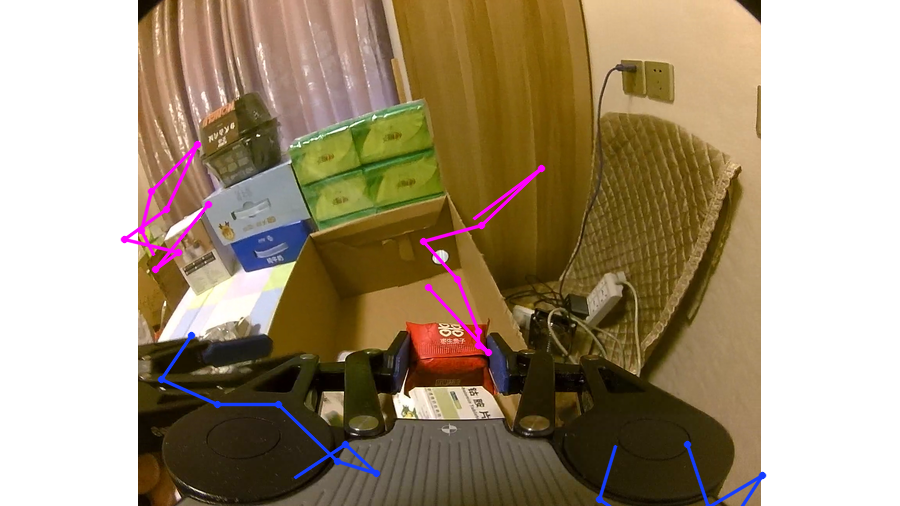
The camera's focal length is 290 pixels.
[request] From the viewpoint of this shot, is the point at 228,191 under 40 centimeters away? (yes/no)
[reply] No.
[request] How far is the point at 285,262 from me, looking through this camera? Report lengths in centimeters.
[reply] About 60 centimeters.
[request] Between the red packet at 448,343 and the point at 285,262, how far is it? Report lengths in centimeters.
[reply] About 60 centimeters.
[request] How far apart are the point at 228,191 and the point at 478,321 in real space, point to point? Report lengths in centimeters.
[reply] About 57 centimeters.
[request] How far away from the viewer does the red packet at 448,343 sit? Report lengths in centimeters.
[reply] About 13 centimeters.
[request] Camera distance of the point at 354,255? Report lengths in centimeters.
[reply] About 42 centimeters.
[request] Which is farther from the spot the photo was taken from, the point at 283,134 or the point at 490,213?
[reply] The point at 283,134.
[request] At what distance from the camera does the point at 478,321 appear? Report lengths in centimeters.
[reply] About 38 centimeters.
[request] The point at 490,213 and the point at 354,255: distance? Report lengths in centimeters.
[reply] About 50 centimeters.
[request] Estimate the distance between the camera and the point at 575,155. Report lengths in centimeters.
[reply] About 76 centimeters.
